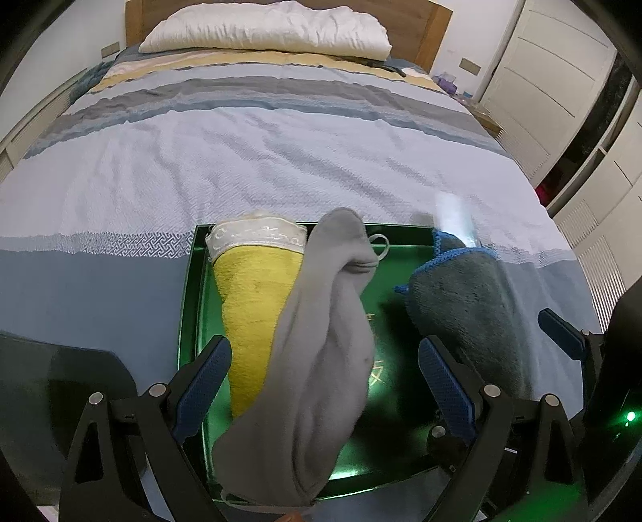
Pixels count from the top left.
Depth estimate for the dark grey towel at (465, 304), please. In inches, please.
5.8 in
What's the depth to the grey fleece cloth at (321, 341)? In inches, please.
5.7 in
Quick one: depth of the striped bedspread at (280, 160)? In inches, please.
11.9 in
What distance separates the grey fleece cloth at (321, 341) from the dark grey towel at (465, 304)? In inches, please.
3.9 in
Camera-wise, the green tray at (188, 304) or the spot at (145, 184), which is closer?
the green tray at (188, 304)
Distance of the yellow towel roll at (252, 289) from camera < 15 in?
yes
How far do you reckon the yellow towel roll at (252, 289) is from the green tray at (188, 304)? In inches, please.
2.4 in
